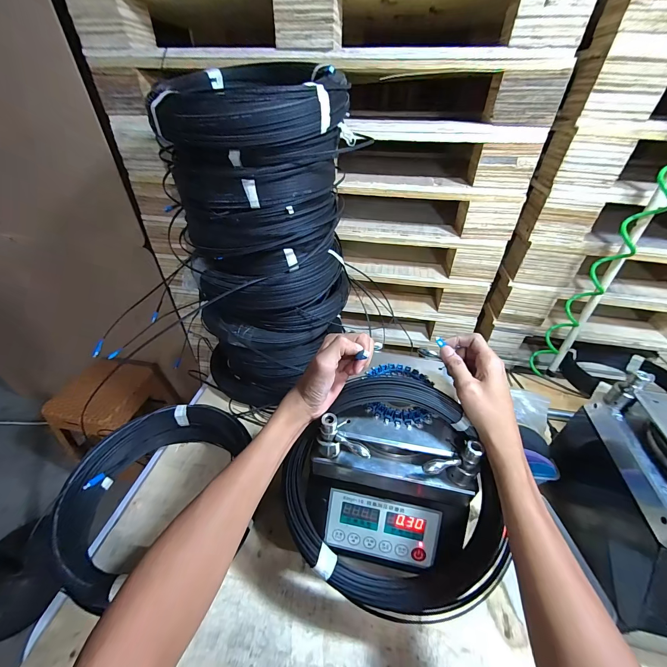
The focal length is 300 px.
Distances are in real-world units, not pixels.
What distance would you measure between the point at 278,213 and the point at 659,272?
1.10 m

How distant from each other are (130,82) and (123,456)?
2.761ft

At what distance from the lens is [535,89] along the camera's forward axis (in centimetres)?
58.8

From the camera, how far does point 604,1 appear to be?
0.57 metres

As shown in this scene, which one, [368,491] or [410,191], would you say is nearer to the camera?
[368,491]

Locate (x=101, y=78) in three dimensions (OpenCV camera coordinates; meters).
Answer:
(-0.549, -0.605, 0.709)

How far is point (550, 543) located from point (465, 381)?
0.17m

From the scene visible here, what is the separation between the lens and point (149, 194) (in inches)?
34.92

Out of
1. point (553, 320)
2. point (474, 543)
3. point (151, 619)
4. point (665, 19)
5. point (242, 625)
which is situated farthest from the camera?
point (553, 320)

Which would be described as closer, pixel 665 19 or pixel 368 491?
pixel 368 491

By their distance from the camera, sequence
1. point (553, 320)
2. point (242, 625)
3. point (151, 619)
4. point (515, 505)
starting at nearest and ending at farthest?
1. point (151, 619)
2. point (515, 505)
3. point (242, 625)
4. point (553, 320)

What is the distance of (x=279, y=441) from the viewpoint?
0.34m

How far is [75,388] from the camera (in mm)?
1168

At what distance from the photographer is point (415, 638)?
437 millimetres

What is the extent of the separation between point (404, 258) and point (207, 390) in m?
0.70

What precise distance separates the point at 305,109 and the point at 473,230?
1.682 feet

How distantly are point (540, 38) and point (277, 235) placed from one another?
1.964 feet

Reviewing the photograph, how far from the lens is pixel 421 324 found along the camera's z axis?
3.562 feet

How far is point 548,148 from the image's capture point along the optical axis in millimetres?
701

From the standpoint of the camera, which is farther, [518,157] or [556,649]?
[518,157]

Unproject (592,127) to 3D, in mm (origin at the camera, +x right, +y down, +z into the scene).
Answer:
(515, -410, 596)

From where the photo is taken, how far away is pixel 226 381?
764mm

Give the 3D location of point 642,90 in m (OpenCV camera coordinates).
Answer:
(0.566, -0.445, 0.548)
